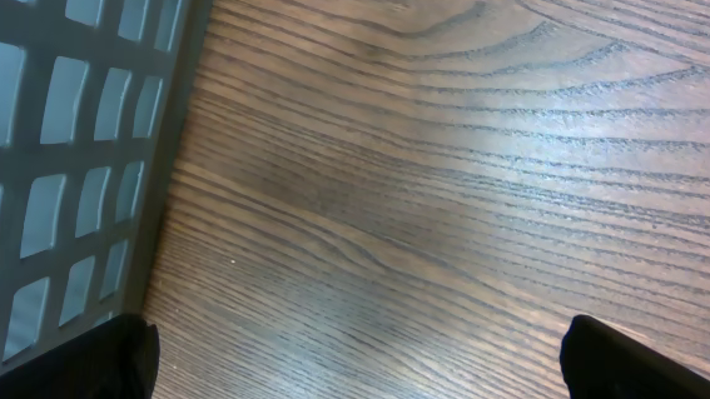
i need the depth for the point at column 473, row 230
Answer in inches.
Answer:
7.9
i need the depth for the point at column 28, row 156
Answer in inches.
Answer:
4.3
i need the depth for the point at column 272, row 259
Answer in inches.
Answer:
8.7
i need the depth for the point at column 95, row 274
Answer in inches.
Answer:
6.4
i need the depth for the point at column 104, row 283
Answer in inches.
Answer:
6.8
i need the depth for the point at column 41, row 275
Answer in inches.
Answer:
5.1
